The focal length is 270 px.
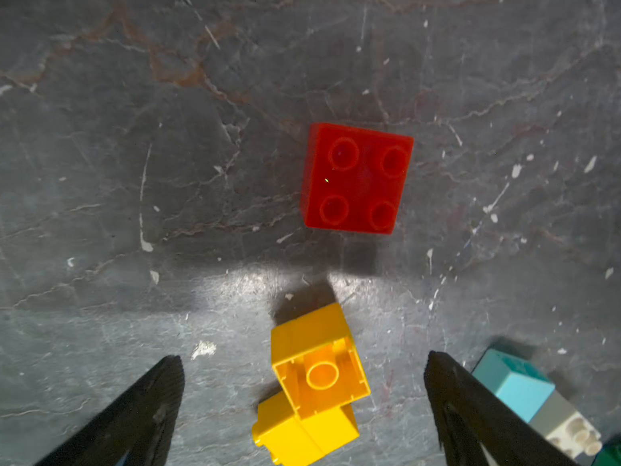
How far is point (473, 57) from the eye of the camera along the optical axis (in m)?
0.097

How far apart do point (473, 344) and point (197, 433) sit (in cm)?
14.8

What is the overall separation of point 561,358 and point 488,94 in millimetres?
150

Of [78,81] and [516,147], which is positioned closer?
[78,81]

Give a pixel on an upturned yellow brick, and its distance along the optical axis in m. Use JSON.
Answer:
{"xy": [319, 366], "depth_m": 0.111}

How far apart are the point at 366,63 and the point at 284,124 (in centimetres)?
3.5

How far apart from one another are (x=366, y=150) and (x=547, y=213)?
10.3 centimetres

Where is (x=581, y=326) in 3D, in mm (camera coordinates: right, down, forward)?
(150, 48, 154)

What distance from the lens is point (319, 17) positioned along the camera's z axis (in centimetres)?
8.5

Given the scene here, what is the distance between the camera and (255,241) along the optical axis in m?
0.108

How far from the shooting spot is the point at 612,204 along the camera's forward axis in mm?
129

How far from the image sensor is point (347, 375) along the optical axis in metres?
0.115

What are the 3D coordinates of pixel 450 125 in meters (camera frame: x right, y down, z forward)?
(0.055, -0.039, 0.104)

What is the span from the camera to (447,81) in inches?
3.88

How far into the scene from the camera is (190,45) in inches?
3.25

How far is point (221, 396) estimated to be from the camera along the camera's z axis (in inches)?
5.19

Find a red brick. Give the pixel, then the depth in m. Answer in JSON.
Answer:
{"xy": [356, 178], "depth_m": 0.084}

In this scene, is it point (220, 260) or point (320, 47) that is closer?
point (320, 47)
